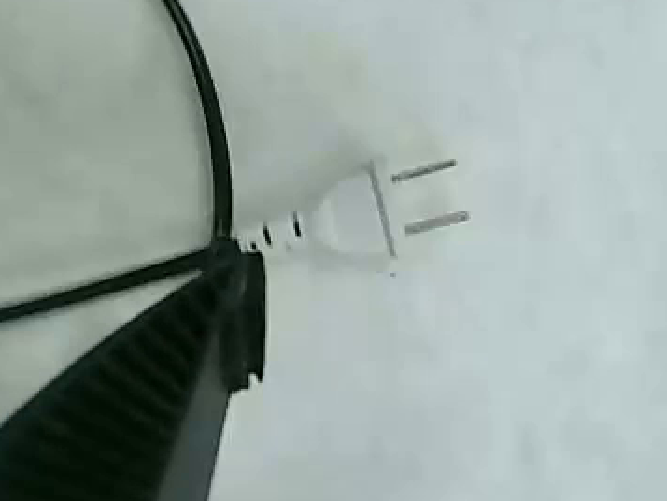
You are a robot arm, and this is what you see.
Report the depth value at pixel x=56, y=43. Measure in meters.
The depth is 0.197 m.

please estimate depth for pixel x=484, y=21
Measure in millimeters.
The camera is 189 mm from pixel x=484, y=21.

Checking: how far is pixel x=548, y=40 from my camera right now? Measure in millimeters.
The depth is 190 mm.

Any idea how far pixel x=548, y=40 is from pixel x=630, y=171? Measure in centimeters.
I'd say 3.5 cm.

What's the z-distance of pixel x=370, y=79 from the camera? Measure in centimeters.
Roughly 19.4 cm.

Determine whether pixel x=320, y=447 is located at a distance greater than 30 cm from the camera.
no

